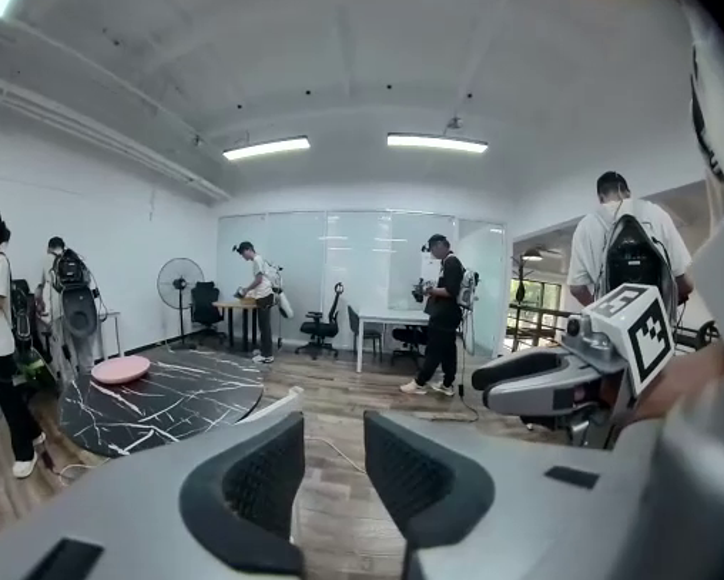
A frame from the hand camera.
How far does the table at pixel (160, 396) lie from the point of view of this shot (feet)?
The depth is 1.5 ft.
How distant is the table at pixel (160, 396) from the fan at pixel (177, 291) (feet)?
Somewhere around 9.6 ft.
Say which is more distant from the camera: the spot at (304, 178) or the spot at (342, 374).
I think the spot at (304, 178).
What distance is the fan at pixel (177, 291) from the camera at (feet)?
That's 8.2 ft.
For this image, is the camera closer to the spot at (176, 151) or not, when compared with the spot at (228, 245)?
Yep
